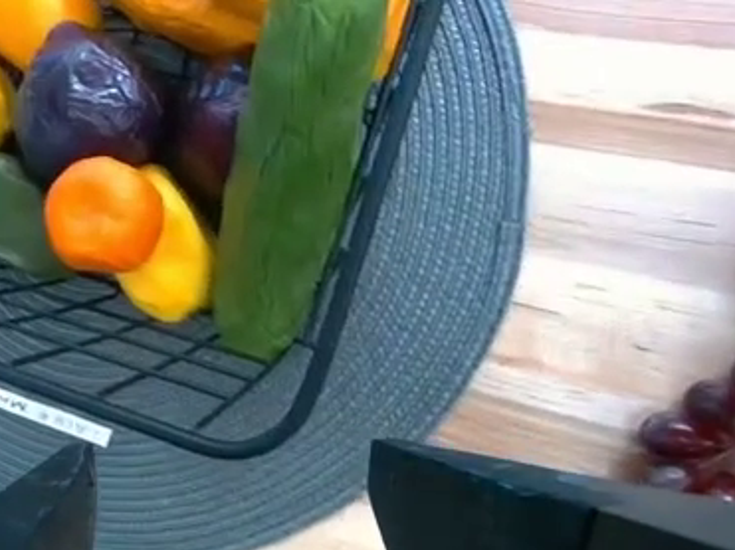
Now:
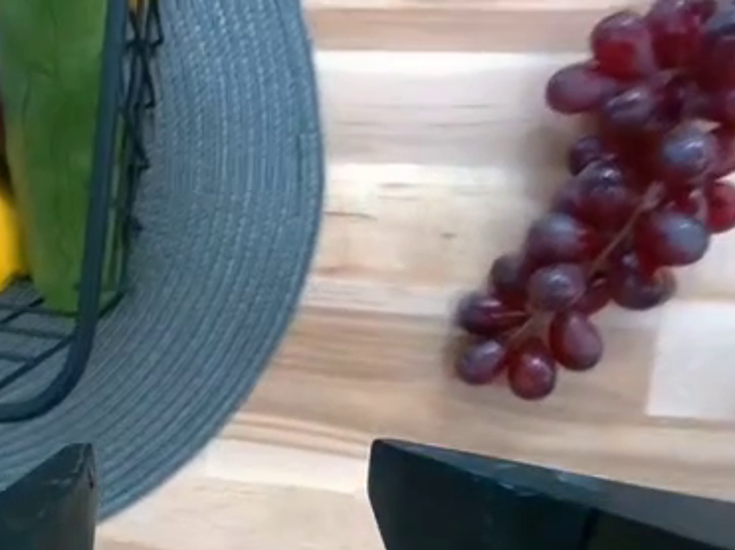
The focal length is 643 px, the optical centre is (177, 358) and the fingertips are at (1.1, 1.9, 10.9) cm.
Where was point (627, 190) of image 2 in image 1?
out of view
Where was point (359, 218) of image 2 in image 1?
[547, 314]
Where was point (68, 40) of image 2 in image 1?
[329, 108]
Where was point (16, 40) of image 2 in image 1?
[275, 99]
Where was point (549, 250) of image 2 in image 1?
out of view
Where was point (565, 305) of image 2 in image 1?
out of view
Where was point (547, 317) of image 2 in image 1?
out of view
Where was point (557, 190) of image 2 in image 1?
out of view
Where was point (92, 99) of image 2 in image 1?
[334, 165]
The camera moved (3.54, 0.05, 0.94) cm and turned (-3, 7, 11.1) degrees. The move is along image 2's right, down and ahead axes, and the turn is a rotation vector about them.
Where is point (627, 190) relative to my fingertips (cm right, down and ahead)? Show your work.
In image 1: out of view, so can't triangulate
Estimated depth: about 21.2 cm
Right of the camera: about 15.0 cm
Down from the camera: about -5.6 cm
From the fingertips = (right, down, depth) - fingertips = (15.0, -5.6, 21.2) - (1.1, 1.9, 10.9) = (13.9, -7.5, 10.3) cm
Is that point where the fingertips would close? no
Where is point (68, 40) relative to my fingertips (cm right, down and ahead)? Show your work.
In image 1: (329, 108)
Lens distortion: small
With the camera's turn undone = (329, 108) rotated by (3, -7, -11.1) degrees = (197, 56)
Disparity in x = 197 - 68 = 129 px
Pixels from centre = 197 - 177 = 20 px
Depth = (focal length * move right - pixels from centre * move ahead) / disparity = (643 * 3.54 - 20 * 0.94) / 129 = (2276.22 - 18.8) / 129 = 2257.42 / 129 = 17.5 cm
Right of the camera = (x - centre x) * depth / focal length = (68 - 177) * 17.5 / 643 = -3.0 cm
Down from the camera = (y - centre y) * depth / focal length = (40 - 358) * 17.5 / 643 = -8.7 cm
From the fingertips = (right, down, depth) - fingertips = (-3.0, -8.7, 17.5) - (1.1, 1.9, 10.9) = (-4.1, -10.6, 6.6) cm
Is that point where the fingertips would close? no
